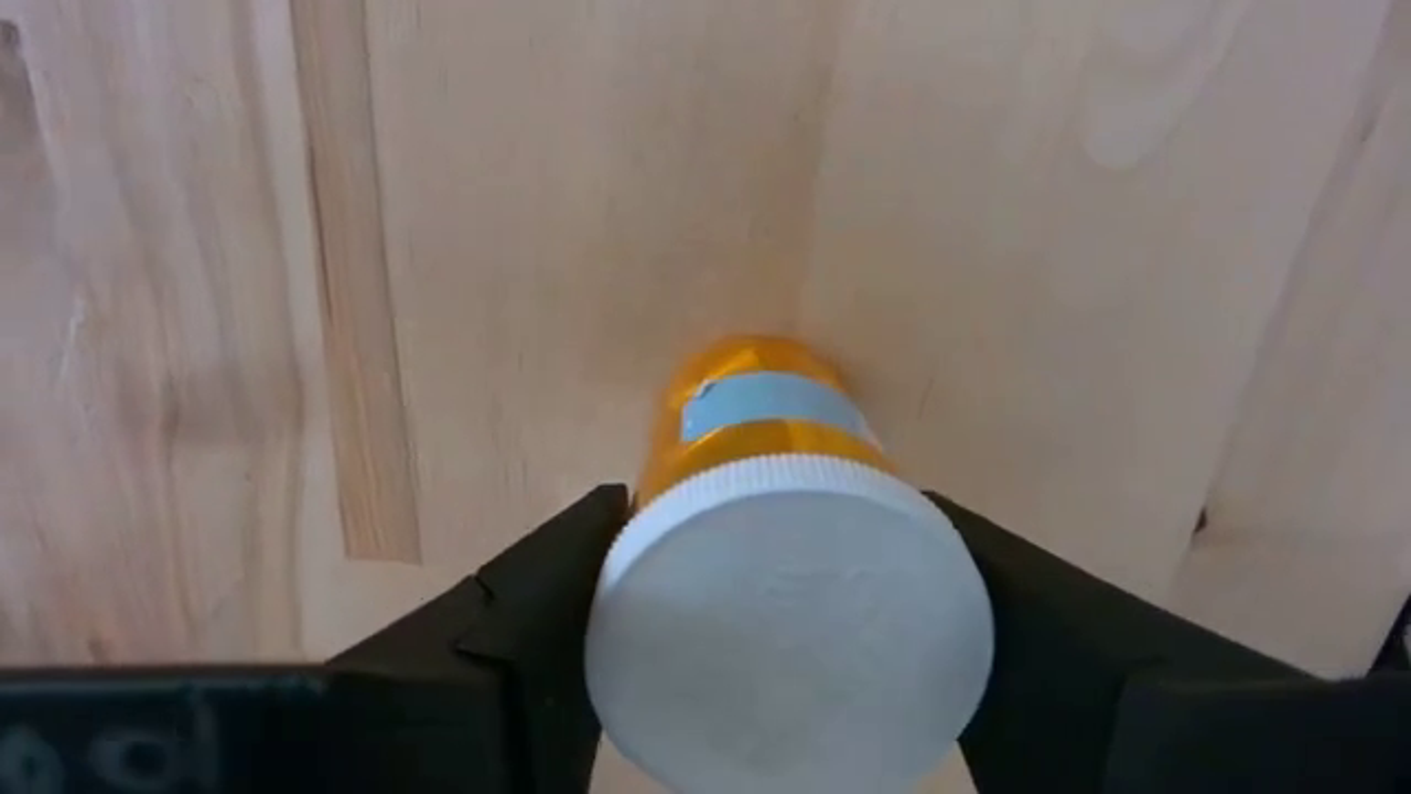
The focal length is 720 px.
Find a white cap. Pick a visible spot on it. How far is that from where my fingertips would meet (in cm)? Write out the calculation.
Where the fingertips would meet: at (776, 528), depth ≈ 11.0 cm
White cap: at (790, 627), depth ≈ 7.3 cm
Ahead = object depth - fingertip depth = 7.3 - 11.0 = -3.7 cm
Right of the fingertips ≈ -0.2 cm
Down from the fingertips ≈ 0.4 cm
Total distance = √(ahead² + right² + down²) = √((-3.7)² + (-0.2)² + 0.4²) = 3.7 cm
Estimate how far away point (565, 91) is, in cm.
12.1
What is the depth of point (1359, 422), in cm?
14.7
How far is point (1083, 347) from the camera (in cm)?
14.0
